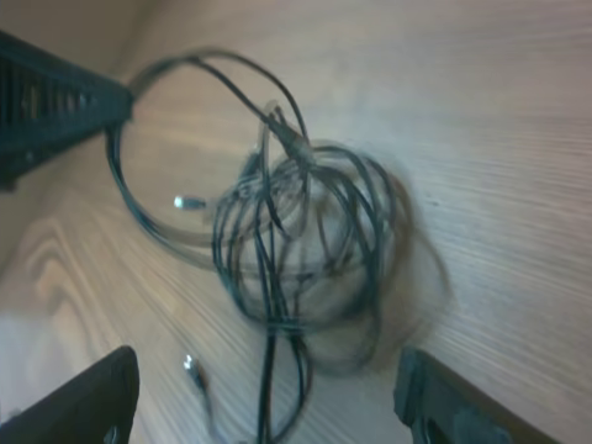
Input: How far into the scene is the point at 218,181, counting from the camera? Use inches. Answer in a sentence.
Output: It's roughly 14 inches from the lens.
Input: From the camera, how far is the point at 334,47? Use inches. Tell me briefly.
Output: 13 inches from the camera.
Input: What depth would a depth sensor at the camera report for the point at 61,371? Use inches. Tell me briefly.
Output: About 17 inches from the camera.
Input: please estimate depth for the point at 490,148
Use inches. Tell me briefly.
Output: Roughly 9 inches from the viewpoint.
Input: Please report the distance between the lens and the point at 432,326. Use inches. Answer in a sentence.
Output: It's roughly 8 inches from the lens.
Input: Distance of the point at 96,230 from camera < 28 inches? (yes/no)
Output: yes
Input: Please determine how far apart the point at 67,370 and the point at 334,47 are. Use inches. Tell me briefly.
Output: Just about 17 inches.
